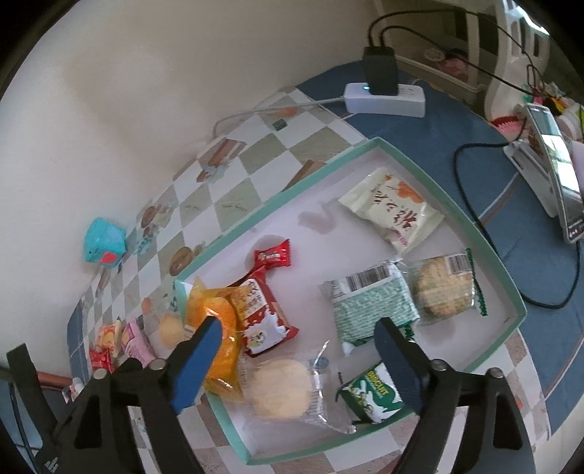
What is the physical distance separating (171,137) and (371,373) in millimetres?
452

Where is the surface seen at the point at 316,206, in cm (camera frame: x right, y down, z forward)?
(2.2, -5.3, 23.6)

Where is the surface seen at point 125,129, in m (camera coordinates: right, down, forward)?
(-0.294, -0.221, 0.256)

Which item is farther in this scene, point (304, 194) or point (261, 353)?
point (304, 194)

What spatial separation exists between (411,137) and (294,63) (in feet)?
0.89

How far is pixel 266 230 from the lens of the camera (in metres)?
0.25

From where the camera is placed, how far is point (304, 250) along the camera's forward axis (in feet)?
0.74

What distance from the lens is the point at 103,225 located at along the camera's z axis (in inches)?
13.22

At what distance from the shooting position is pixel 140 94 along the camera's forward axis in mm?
225

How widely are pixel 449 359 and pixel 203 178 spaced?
0.40 m

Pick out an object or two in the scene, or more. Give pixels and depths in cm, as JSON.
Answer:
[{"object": "tray", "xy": [456, 215], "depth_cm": 16.0}, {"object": "orange snack pack", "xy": [229, 349], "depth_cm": 17.4}]

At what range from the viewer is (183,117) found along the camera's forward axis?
0.30 meters

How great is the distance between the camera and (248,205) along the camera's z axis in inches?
10.76

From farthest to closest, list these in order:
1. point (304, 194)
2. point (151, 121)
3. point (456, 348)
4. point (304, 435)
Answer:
point (151, 121)
point (304, 194)
point (304, 435)
point (456, 348)

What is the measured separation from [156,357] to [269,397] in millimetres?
215

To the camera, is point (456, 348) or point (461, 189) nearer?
point (456, 348)

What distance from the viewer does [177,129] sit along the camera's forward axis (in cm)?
31.6

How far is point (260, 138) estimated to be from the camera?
1.032ft
